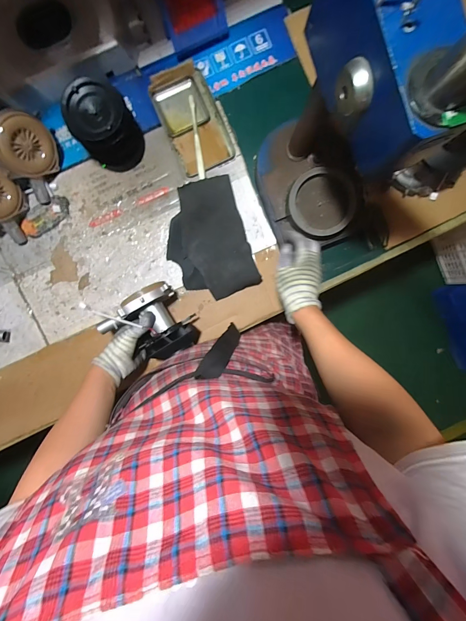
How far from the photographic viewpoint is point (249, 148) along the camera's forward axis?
1.988 feet

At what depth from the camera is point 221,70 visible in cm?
59.4

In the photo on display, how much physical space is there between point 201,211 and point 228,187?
7.7cm

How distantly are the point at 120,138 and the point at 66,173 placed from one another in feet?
0.584

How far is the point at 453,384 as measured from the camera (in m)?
1.431

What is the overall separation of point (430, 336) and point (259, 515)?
1.579m

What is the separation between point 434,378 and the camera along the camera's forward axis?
1.445 metres

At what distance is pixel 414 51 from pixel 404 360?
1.473m

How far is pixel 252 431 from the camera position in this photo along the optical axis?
200 mm

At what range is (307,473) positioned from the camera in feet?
0.553

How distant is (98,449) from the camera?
0.227 m

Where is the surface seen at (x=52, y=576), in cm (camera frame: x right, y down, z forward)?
(-9.3, 13.7, 14.7)

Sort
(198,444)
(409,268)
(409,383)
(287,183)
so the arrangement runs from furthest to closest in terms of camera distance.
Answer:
(409,383), (409,268), (287,183), (198,444)

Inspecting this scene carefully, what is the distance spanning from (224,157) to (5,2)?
463mm

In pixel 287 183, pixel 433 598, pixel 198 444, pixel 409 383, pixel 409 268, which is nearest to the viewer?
pixel 433 598

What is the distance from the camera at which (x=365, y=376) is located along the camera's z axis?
1.171ft

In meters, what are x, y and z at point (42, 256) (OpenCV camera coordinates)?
(-0.409, -0.115, 0.609)

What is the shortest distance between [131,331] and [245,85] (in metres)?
0.560

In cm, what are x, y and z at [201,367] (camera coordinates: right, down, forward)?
(-4.0, 7.2, 36.3)

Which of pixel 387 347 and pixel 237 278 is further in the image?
pixel 387 347

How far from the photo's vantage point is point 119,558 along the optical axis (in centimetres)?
15.2

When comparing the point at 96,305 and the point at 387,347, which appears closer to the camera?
the point at 96,305

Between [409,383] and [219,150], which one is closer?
[219,150]
